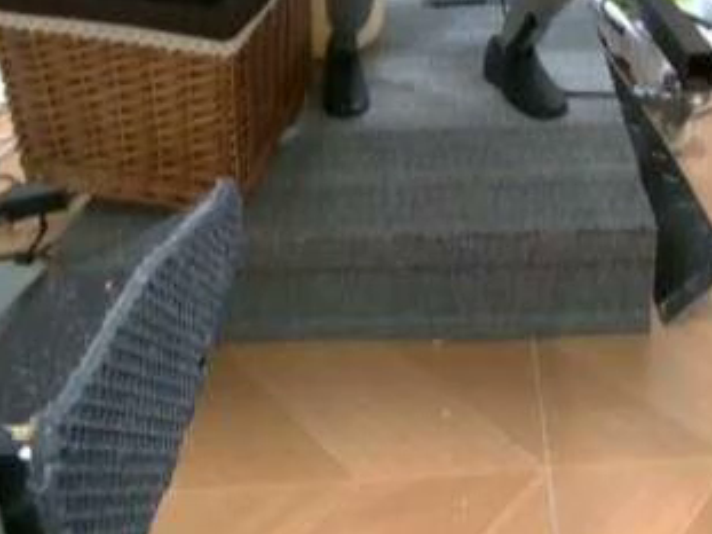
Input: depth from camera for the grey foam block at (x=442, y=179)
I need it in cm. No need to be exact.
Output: 103 cm
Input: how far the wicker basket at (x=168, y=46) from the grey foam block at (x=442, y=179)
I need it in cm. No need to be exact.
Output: 38 cm
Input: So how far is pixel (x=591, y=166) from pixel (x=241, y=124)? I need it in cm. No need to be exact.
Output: 48 cm
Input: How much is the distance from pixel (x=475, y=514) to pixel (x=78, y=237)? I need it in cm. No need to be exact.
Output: 62 cm
